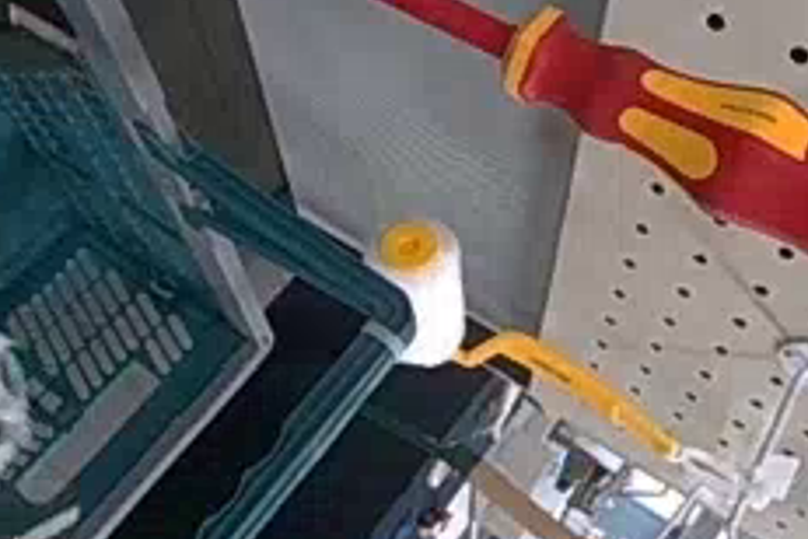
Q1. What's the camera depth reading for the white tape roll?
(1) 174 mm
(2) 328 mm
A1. 2

